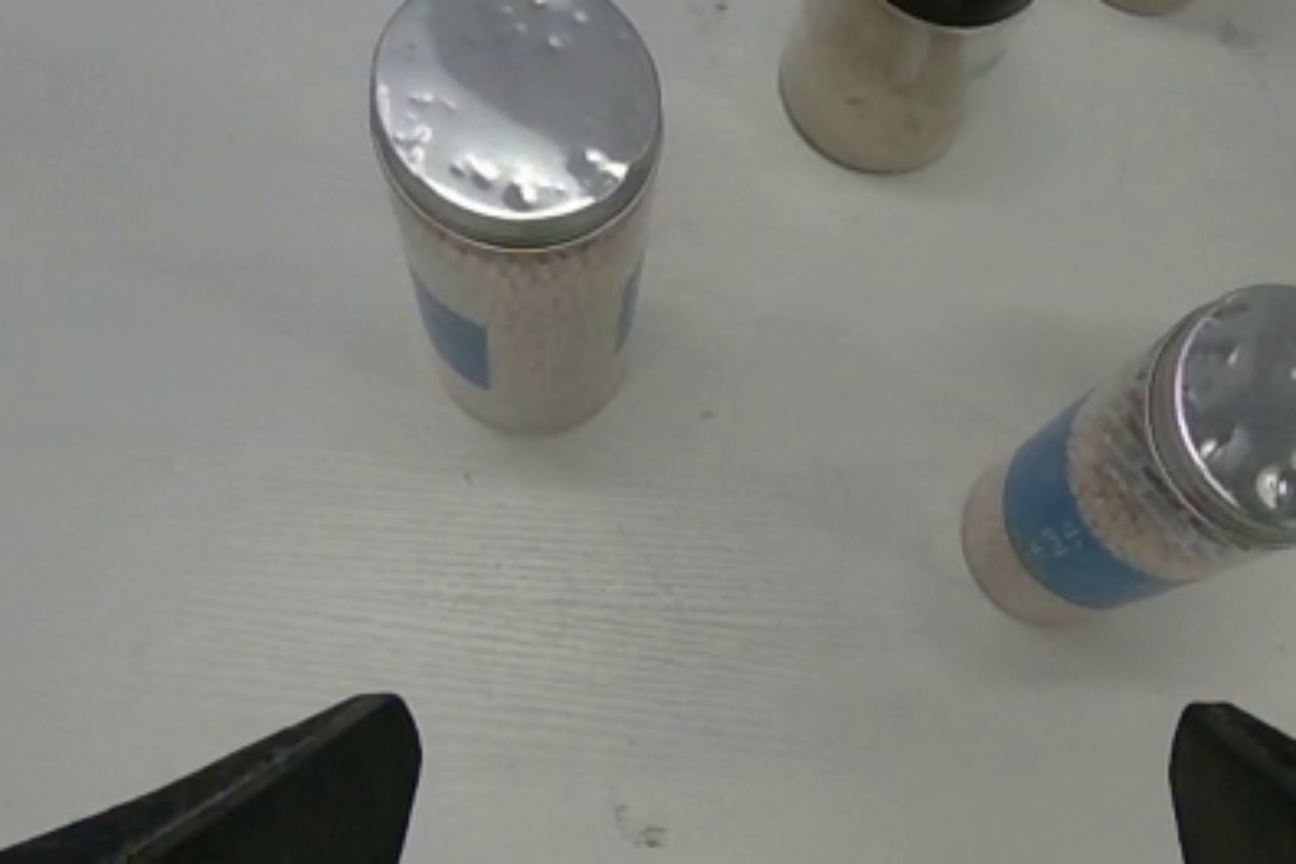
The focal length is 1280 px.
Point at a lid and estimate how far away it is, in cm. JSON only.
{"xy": [515, 80], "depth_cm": 24.7}
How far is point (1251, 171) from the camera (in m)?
0.457
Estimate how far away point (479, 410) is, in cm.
37.0
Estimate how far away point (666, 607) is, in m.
0.385
